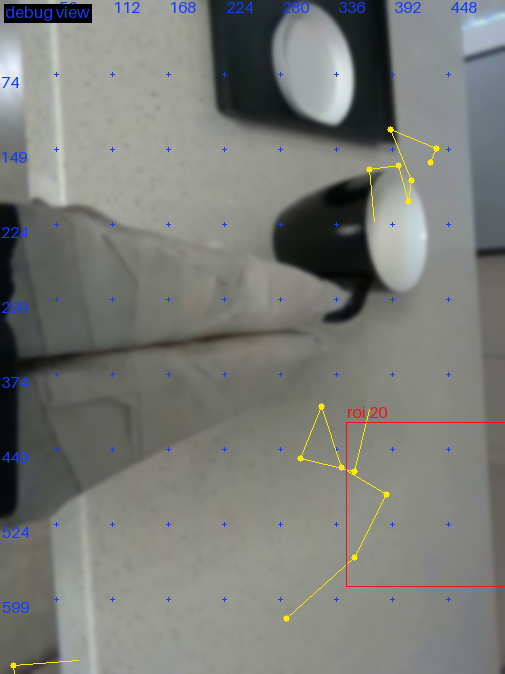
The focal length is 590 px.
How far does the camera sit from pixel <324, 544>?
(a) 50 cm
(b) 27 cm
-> (a) 50 cm
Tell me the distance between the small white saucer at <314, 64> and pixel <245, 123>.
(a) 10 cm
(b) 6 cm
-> (a) 10 cm
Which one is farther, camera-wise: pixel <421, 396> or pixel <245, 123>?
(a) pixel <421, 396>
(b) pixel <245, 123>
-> (a) pixel <421, 396>
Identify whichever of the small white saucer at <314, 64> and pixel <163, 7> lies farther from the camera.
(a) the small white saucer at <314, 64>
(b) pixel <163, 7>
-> (a) the small white saucer at <314, 64>
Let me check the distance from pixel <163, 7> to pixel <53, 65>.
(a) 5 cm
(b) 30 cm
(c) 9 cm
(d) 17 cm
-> (c) 9 cm
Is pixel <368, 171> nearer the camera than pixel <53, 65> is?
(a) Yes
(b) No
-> (b) No
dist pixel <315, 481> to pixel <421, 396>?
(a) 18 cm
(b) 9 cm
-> (a) 18 cm
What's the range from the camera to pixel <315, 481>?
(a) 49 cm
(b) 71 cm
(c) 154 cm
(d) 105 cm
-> (a) 49 cm
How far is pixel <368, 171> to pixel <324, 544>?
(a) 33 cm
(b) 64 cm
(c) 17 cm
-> (a) 33 cm
